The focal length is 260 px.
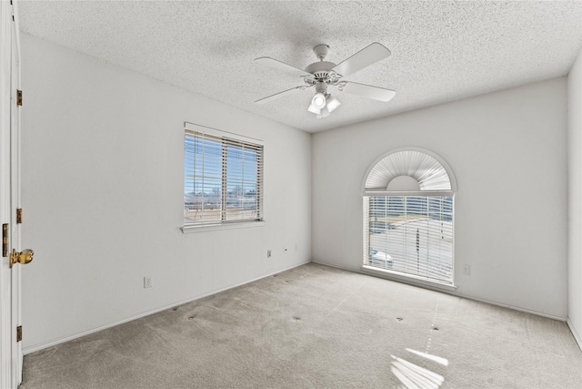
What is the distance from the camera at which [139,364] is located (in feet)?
6.57

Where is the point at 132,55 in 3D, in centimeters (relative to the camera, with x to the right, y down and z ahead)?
(-147, -129, 245)

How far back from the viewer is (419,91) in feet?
10.5

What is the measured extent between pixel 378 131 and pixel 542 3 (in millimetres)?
2483

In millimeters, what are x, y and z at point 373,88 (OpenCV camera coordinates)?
(706, -905, 2266)

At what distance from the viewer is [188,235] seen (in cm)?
321

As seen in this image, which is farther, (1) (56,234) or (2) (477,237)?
(2) (477,237)

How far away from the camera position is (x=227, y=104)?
364cm

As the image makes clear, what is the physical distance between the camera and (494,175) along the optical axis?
3205 mm

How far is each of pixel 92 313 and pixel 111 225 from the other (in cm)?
82

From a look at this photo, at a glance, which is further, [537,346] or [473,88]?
[473,88]

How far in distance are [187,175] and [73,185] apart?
113 cm

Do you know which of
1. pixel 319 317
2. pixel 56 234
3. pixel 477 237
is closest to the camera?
pixel 56 234

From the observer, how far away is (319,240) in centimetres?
503

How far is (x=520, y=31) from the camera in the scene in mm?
2070

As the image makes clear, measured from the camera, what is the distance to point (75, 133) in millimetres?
2371

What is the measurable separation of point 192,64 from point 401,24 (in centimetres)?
191

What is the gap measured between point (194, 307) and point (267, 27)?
9.51ft

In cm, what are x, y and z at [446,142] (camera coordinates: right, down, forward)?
(211, -70, 357)

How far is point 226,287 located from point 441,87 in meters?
3.68

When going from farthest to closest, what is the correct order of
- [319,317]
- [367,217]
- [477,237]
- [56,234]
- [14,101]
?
[367,217]
[477,237]
[319,317]
[56,234]
[14,101]

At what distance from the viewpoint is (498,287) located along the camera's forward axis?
3.16 m

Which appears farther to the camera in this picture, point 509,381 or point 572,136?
point 572,136
